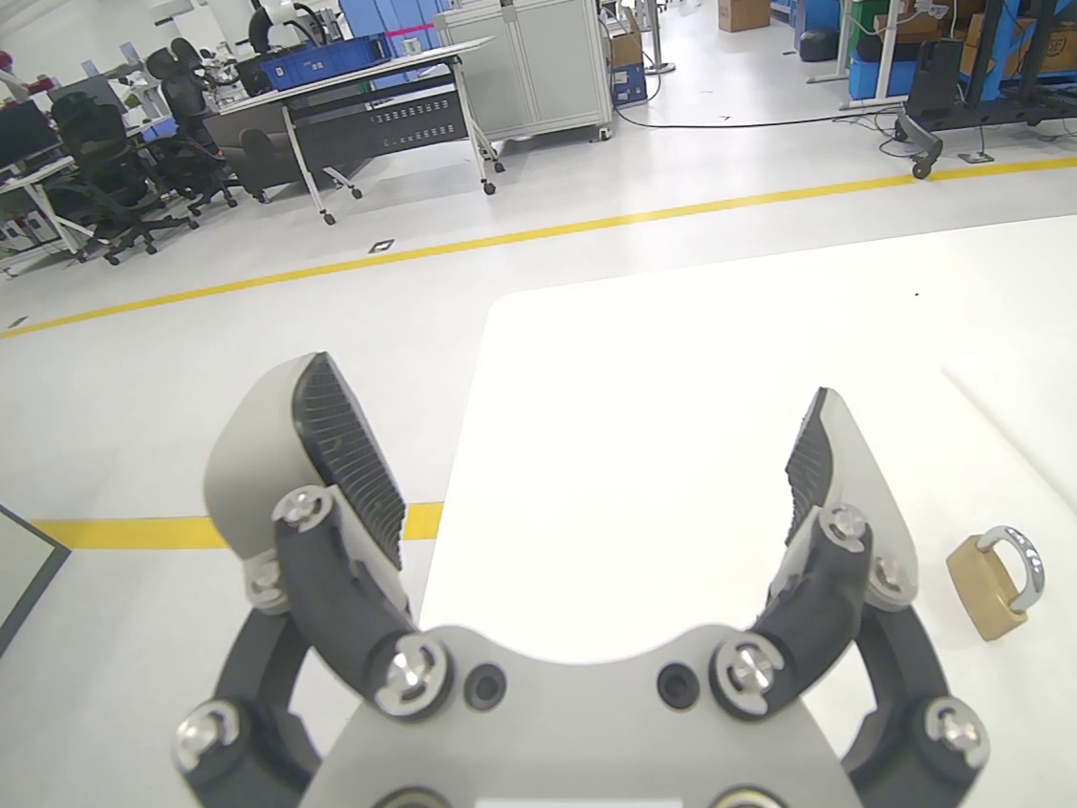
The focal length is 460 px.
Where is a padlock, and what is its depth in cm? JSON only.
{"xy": [994, 588], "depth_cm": 21.7}
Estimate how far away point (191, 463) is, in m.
1.505
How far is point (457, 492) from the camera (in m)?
0.341
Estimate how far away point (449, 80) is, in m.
2.509
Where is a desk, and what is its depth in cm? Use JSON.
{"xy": [717, 326], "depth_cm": 41.6}
